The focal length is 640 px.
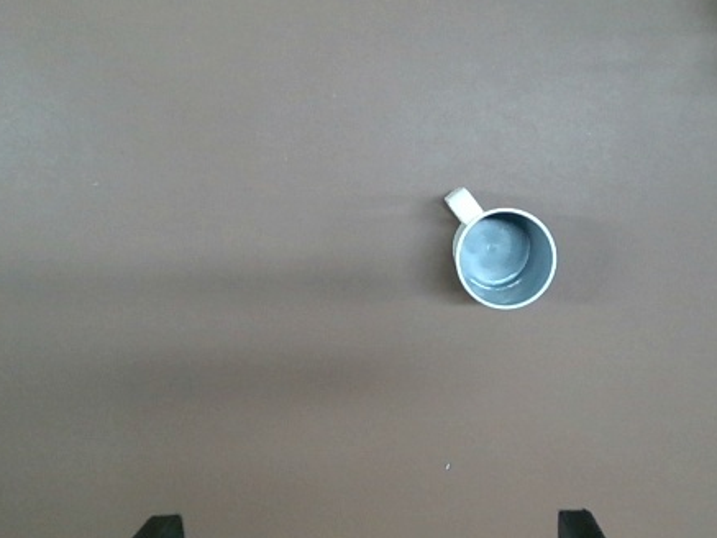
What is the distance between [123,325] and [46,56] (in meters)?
0.263

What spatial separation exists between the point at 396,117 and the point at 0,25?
376 millimetres

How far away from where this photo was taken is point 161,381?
657 mm

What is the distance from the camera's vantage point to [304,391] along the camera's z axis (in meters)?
0.643

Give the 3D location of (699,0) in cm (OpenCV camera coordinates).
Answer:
(31.1, -24.5, 55.7)

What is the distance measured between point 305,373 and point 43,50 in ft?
1.284

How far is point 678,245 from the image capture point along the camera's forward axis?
0.587 m

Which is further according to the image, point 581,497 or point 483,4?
point 581,497

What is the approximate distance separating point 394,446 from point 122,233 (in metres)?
0.342

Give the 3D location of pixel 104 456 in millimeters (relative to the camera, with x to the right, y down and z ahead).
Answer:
(-262, 195, 674)

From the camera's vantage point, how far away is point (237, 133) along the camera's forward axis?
24.25 inches

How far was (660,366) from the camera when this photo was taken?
23.78 inches

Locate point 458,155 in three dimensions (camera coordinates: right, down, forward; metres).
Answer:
(0.095, -0.107, 0.598)

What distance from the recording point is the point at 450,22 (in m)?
0.583

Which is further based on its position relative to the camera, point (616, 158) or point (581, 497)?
point (581, 497)

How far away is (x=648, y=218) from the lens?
0.587 metres

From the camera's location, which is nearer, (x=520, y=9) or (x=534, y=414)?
(x=520, y=9)

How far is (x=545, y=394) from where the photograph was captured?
620mm

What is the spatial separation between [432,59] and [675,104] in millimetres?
230

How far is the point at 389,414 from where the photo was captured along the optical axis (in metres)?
0.638

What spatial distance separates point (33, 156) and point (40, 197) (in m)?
0.039
